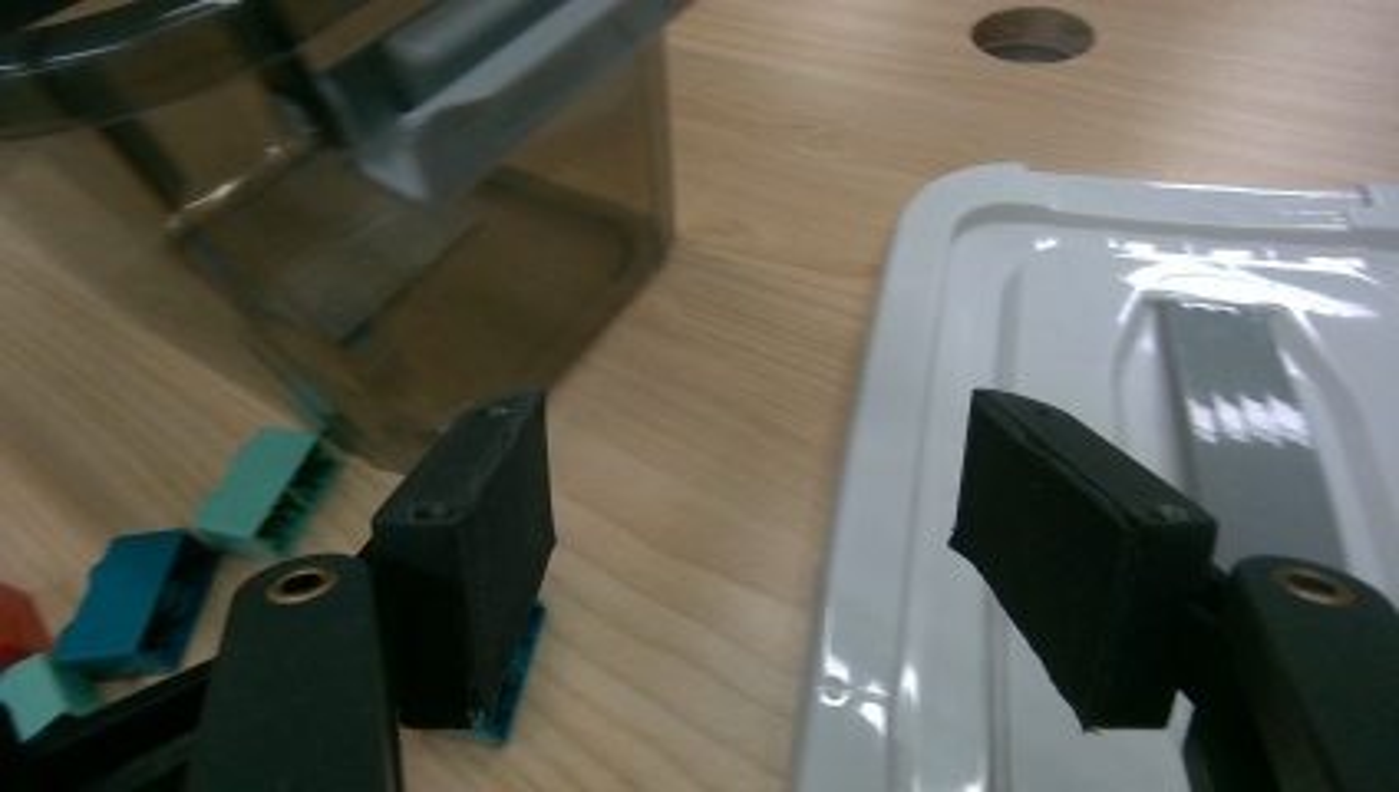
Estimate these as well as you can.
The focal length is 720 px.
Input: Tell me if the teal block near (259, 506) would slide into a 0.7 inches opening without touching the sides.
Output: no
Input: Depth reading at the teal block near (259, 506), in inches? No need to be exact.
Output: ~7 inches
